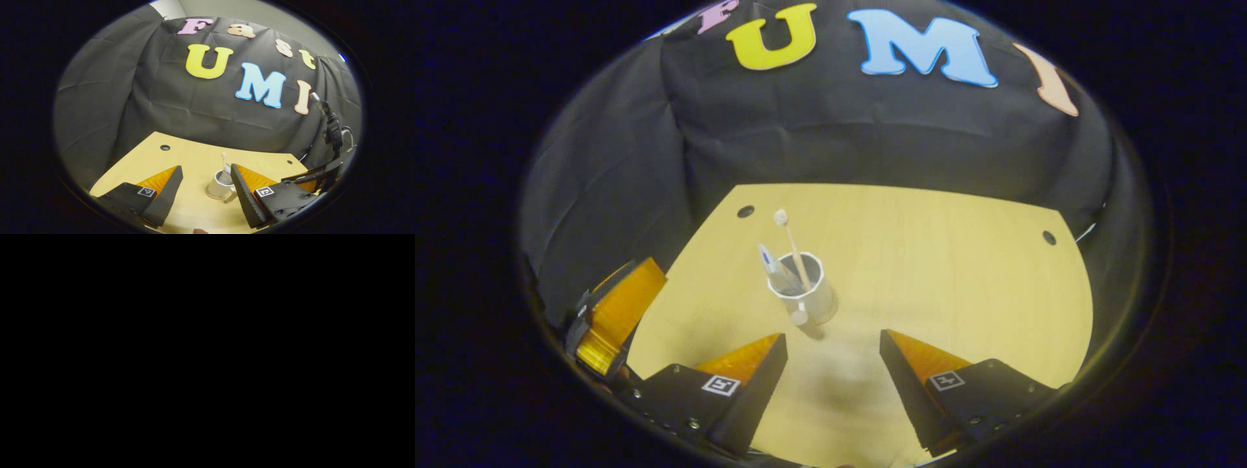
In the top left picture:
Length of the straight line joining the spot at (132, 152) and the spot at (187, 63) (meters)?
0.838
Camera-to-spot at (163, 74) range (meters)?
0.772
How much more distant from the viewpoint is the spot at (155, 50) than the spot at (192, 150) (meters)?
0.111
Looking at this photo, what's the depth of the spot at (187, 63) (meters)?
0.747
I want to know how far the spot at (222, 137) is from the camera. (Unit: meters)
0.846
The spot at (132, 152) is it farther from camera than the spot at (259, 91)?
No.
